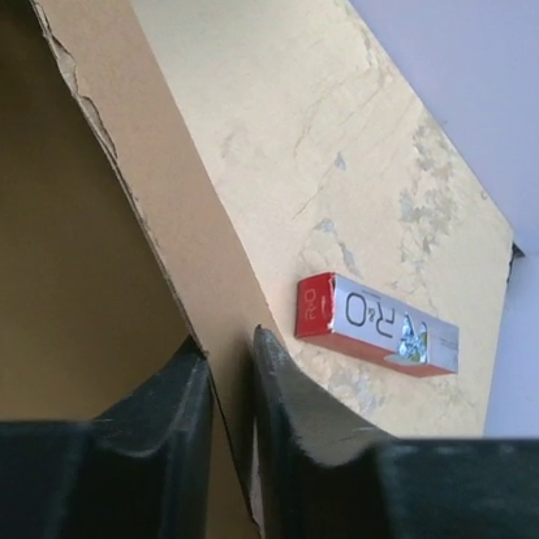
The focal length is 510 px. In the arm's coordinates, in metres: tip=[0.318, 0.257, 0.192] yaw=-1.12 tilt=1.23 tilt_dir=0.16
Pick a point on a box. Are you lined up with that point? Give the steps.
Box: pixel (344, 317)
Where the gripper would land if it went straight down: (43, 370)
Offset right in the image: about 0.213 m
Offset up in the image: about 0.048 m
Image right, in the arm's axes = (cos(yaw), sin(yaw)) = (cos(-1.12), sin(-1.12)) = (0.436, -0.900)
Image up, in the arm's axes = (-sin(yaw), cos(yaw)) = (0.900, 0.436)
Move = offset right * image right + offset up * image up = 0.213 * (0.436, -0.900) + 0.048 * (0.900, 0.436) = (0.136, -0.171) m
New position = tip + move = (0.318, 0.257) + (0.136, -0.171) = (0.454, 0.086) m
Distance to move = sqrt(0.136^2 + (-0.171)^2) = 0.218 m
Lined up (within 0.02 m)? 0.218 >= 0.02, so no
